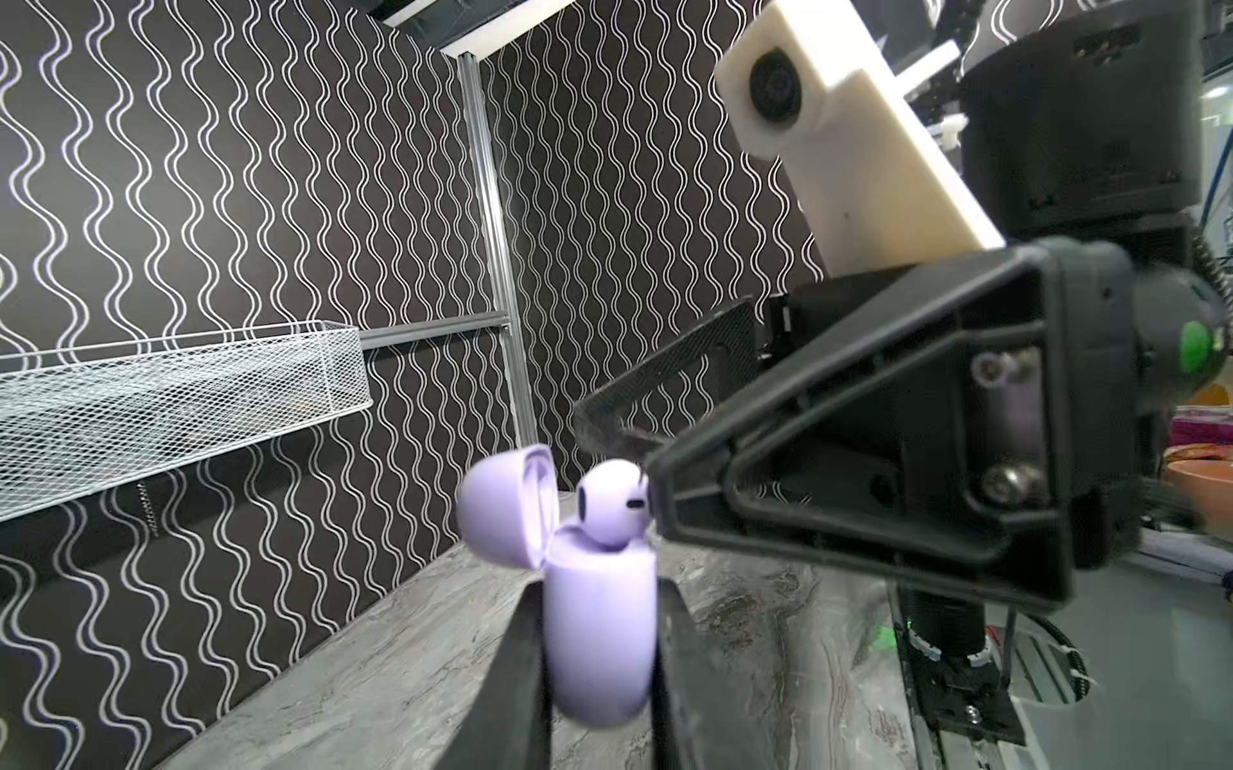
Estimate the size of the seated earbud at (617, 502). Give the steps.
Physical size ≈ 1.3 cm
Edges: (577, 508), (647, 499)
Size in the image = sqrt((647 - 577)^2 + (508 - 499)^2) = 71 px
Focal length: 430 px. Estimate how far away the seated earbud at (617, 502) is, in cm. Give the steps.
Distance from the camera = focal length * physical size / size in the image = 430 * 1.3 / 71 = 7.9 cm
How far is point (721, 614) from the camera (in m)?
0.558
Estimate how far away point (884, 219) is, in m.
0.122
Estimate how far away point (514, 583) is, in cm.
68.9
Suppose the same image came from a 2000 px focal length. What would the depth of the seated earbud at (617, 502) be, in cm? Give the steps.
Distance from the camera = focal length * physical size / size in the image = 2000 * 1.3 / 71 = 36.6 cm
